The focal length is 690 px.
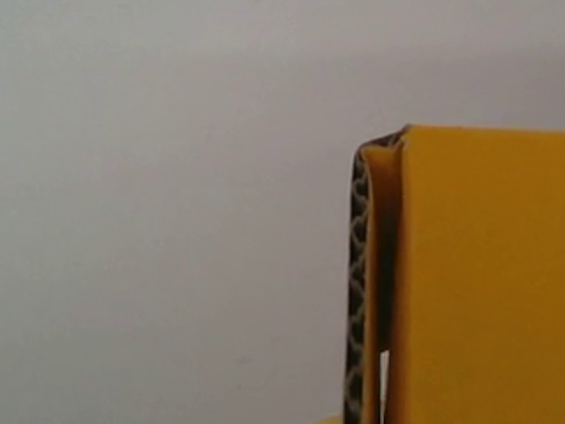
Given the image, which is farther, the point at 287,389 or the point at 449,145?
the point at 287,389

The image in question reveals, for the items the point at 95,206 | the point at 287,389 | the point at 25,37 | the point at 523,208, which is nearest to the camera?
the point at 523,208

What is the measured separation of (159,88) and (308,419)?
12.7 centimetres

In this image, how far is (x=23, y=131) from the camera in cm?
25.2

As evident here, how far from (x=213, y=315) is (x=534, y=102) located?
0.130m

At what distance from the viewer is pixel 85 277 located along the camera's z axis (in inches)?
8.95

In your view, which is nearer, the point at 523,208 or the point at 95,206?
the point at 523,208

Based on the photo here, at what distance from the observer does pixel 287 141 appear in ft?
0.781

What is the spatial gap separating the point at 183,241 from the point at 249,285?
26mm

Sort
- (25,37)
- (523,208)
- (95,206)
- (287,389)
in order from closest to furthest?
(523,208) → (287,389) → (95,206) → (25,37)

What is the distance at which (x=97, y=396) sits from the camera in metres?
0.212

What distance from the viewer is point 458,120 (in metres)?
0.233

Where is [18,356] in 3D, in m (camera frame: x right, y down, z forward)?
(-0.078, 0.043, 0.220)

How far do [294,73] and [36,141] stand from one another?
3.63 inches

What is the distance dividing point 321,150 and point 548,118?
80 millimetres

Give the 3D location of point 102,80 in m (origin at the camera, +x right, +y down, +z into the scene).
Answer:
(-0.064, -0.047, 0.257)

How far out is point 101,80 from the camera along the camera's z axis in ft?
0.844

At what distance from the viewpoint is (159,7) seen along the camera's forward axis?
268 mm

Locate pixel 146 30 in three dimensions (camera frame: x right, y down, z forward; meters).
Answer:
(-0.050, -0.068, 0.264)

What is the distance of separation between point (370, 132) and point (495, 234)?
0.165 meters

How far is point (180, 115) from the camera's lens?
0.811 feet

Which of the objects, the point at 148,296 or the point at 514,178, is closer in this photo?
the point at 514,178

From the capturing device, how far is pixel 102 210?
0.236m
